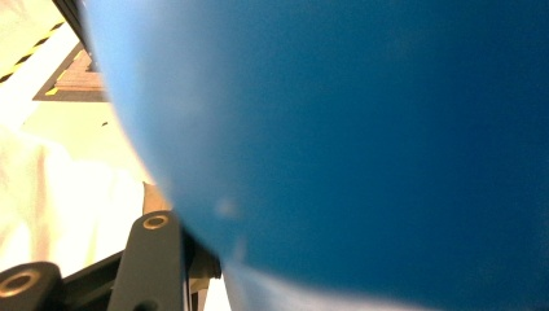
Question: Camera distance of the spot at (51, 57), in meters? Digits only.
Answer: 1.392

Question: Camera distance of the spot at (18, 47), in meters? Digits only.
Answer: 1.424

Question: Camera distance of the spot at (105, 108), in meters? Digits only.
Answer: 1.229

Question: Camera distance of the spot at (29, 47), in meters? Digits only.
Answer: 1.427

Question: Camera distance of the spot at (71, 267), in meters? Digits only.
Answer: 0.301

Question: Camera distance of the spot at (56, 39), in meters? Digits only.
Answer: 1.481

